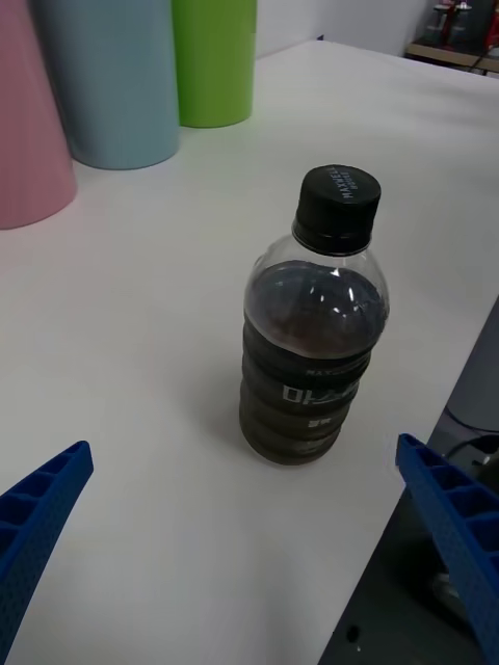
depth check: the surface at 15,442 vs the bottle, which is farther

The surface at 15,442.

camera to the surface at 387,444 distance pls

Roughly 0.282 meters.

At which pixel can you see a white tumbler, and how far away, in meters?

Can't see any white tumbler.

Estimate depth: the surface at 113,611.

Roughly 0.214 meters.

